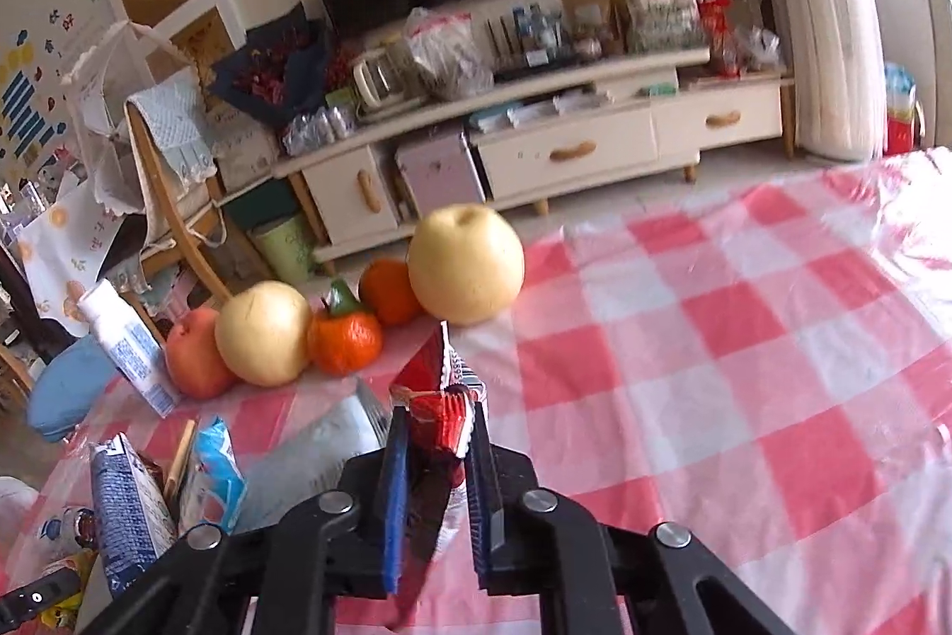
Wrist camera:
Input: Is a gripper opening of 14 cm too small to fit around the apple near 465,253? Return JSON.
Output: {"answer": false}
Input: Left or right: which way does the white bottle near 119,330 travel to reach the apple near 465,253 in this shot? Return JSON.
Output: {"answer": "right"}
